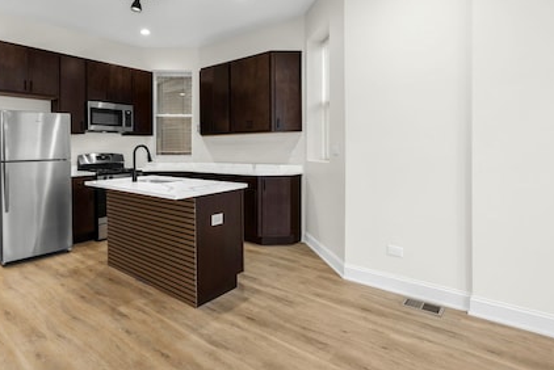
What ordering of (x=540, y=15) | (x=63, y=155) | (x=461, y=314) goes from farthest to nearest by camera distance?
1. (x=63, y=155)
2. (x=461, y=314)
3. (x=540, y=15)

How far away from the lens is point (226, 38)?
4883mm

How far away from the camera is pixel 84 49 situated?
432 cm

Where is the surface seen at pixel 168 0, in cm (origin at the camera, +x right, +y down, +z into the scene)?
(-128, -218, 346)

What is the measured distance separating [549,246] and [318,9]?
3.02m

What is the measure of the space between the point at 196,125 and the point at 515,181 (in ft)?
13.9

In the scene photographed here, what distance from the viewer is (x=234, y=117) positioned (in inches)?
181

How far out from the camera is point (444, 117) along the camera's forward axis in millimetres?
2713

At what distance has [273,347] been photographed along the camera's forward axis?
2186 millimetres

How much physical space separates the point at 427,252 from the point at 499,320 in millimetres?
590

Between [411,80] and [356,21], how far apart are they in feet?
2.51

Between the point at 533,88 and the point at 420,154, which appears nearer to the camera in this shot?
the point at 533,88

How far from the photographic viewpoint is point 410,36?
108 inches

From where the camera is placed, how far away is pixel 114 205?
10.4ft

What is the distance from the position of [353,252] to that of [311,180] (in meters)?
1.20

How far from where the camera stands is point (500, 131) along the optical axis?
251 cm

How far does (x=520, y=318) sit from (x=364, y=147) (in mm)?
1588

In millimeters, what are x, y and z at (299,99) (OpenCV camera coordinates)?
(272, -1162, 4264)

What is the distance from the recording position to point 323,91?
4.17 metres

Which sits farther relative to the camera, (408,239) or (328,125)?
(328,125)

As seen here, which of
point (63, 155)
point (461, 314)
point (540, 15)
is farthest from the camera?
point (63, 155)

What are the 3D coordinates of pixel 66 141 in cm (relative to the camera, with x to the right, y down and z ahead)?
(-257, -54, 359)
